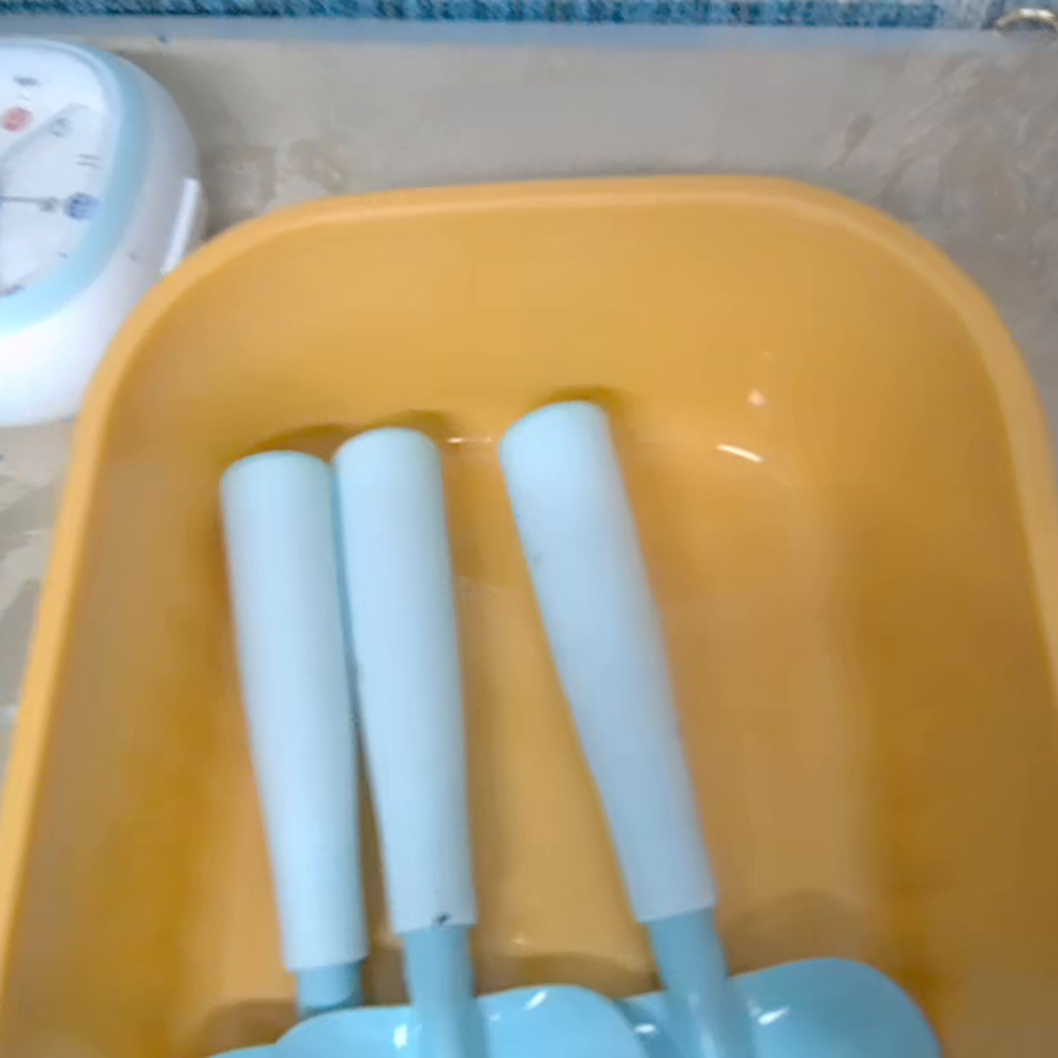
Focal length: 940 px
Query: Would the yellow plastic tub at (800, 359) sit on the right once the photo is rotated through 180 degrees?
Result: no
Query: Which side of the image, right or left, is nearer to the pale blue handle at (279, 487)?
Result: left
Query: If the two vertical halves of the frame changed places, would the pale blue handle be found to the right of the centre line?
Result: yes
